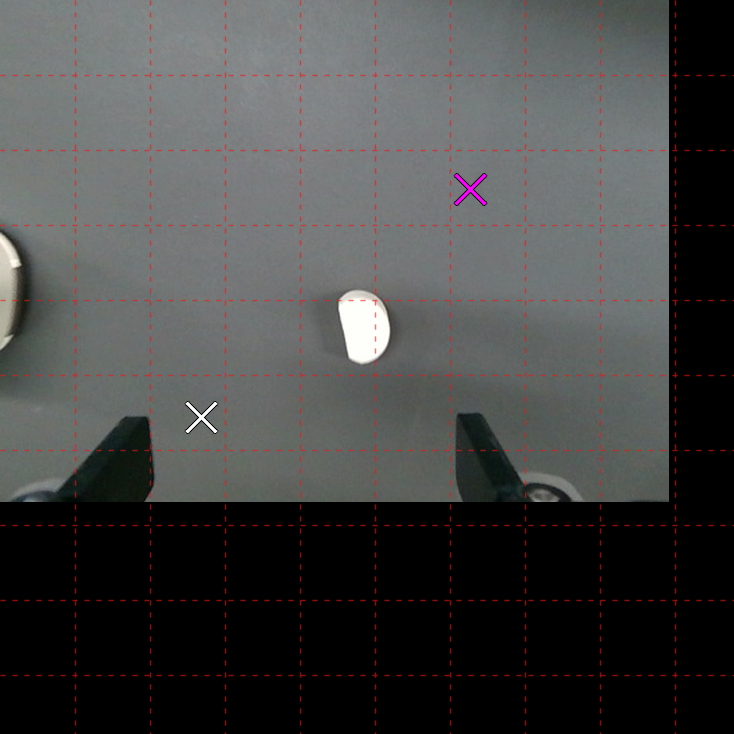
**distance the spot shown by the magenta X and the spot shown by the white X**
Approximately 35cm

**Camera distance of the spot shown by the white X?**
Approximately 53cm

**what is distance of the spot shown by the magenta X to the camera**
Approximately 48cm

